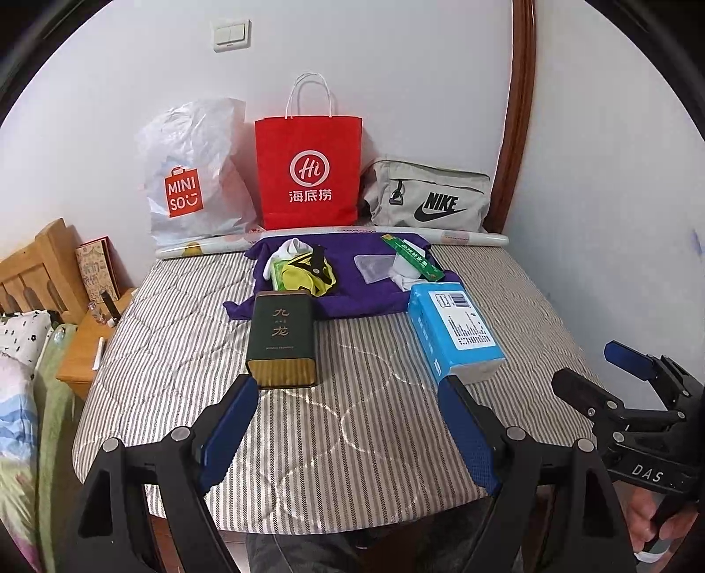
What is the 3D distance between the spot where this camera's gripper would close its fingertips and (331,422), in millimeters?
194

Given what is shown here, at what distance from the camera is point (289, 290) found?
369 millimetres

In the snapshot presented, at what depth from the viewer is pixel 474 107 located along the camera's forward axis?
1.844 feet

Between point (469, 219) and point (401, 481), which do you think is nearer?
point (401, 481)

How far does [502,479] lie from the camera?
55 mm

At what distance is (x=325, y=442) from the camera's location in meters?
0.28

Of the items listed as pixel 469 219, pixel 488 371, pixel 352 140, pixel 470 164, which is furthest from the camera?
pixel 470 164

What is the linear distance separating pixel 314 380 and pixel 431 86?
748mm

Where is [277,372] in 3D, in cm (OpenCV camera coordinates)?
(-8.2, 7.7, 30.0)

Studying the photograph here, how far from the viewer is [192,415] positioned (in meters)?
0.28

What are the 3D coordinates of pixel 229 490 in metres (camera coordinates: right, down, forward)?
(-0.126, 0.197, 0.219)

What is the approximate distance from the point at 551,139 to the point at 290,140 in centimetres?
69.9

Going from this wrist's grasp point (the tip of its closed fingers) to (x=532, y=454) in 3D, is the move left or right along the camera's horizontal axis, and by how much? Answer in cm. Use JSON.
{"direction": "right", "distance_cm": 5.7}

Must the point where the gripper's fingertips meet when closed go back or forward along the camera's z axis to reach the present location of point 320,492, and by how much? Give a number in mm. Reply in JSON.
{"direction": "forward", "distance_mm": 102}

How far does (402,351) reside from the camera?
0.38m

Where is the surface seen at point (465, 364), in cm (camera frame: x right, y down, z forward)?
(14.1, 6.9, 29.7)

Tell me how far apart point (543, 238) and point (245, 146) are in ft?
2.70

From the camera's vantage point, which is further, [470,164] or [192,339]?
[470,164]

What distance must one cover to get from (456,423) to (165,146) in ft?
2.08

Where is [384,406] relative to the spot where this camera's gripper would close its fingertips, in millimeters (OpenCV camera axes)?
(45, 88, 184)

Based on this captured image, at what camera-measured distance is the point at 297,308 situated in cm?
34.2

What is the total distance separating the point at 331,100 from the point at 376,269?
0.45 metres

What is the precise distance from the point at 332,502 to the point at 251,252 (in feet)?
1.51

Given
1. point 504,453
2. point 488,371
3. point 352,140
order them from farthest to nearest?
point 352,140, point 488,371, point 504,453

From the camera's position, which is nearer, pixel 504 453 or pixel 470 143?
pixel 504 453

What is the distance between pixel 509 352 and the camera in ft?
1.26

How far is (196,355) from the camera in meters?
0.35
